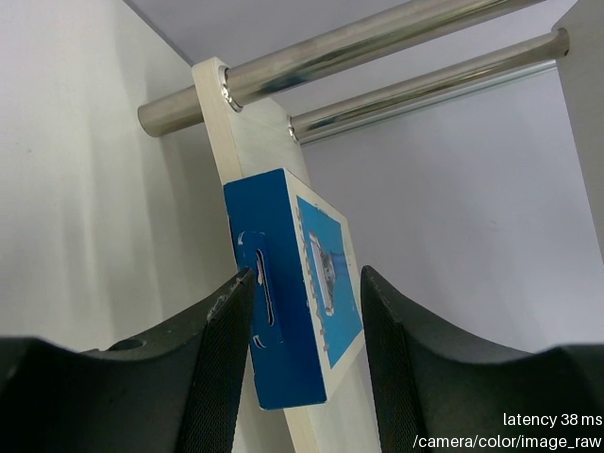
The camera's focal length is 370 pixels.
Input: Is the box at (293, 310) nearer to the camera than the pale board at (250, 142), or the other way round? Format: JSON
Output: {"estimate": "box"}
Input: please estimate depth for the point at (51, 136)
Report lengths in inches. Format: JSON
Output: {"estimate_in": 7.0}
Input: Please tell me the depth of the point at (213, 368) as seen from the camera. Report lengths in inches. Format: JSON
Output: {"estimate_in": 3.4}
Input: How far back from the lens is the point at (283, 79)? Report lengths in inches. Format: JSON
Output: {"estimate_in": 9.2}
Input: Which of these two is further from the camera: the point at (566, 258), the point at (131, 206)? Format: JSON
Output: {"estimate": "point at (566, 258)"}
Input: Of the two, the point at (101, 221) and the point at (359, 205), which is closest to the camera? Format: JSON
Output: {"estimate": "point at (101, 221)"}
